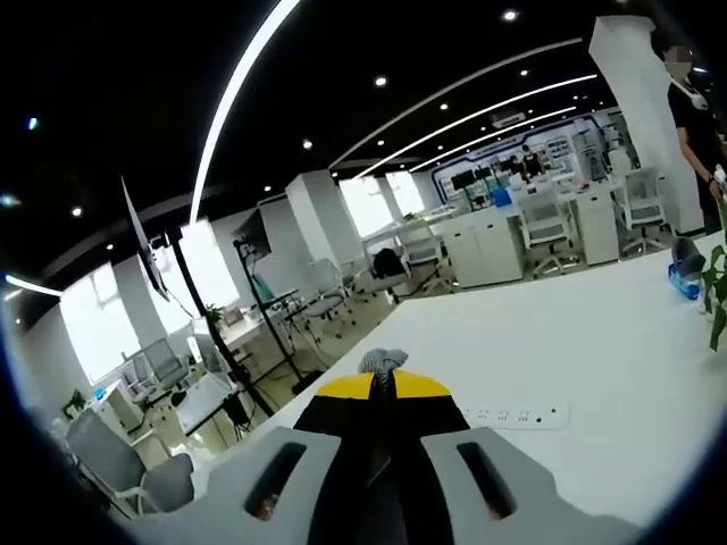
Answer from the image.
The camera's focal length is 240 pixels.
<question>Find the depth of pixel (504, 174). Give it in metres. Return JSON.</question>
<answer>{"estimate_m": 4.70}</answer>
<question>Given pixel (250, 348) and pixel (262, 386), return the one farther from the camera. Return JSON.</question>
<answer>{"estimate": "pixel (250, 348)"}</answer>
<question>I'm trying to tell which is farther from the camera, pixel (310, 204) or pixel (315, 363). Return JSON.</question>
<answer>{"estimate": "pixel (310, 204)"}</answer>
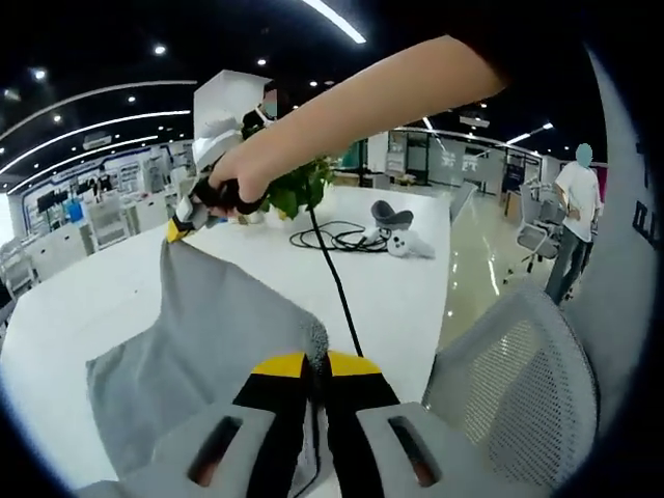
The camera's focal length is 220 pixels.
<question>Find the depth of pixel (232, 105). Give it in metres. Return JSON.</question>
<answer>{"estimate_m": 2.64}</answer>
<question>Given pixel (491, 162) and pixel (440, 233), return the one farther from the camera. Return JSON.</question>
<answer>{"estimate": "pixel (491, 162)"}</answer>
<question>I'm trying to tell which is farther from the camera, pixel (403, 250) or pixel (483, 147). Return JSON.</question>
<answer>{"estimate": "pixel (483, 147)"}</answer>
